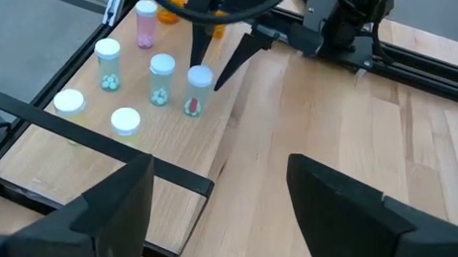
Operator: Do your fingertips sit right of the white cap near (125, 118)?
Robot: Yes
Operator: Toward the small pink medicine bottle near (142, 10), how far does the white cap near (125, 118) need to go in each camera direction: left/right, up/down, forward/back?
Robot: Right by 0.1cm, up by 13.2cm, forward by 10.2cm
